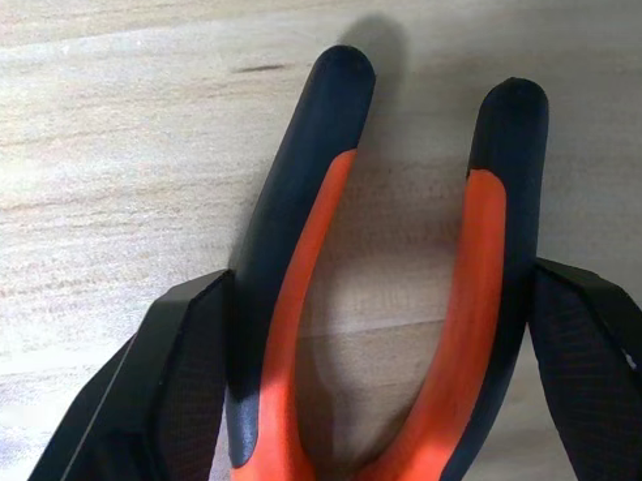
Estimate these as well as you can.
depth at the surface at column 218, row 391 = 9 centimeters
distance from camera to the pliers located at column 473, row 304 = 9 centimeters
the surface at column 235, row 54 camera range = 11 centimeters
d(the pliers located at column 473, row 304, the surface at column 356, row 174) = 4 centimeters
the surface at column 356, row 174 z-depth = 11 centimeters
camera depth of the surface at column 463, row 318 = 9 centimeters
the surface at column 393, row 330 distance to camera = 11 centimeters
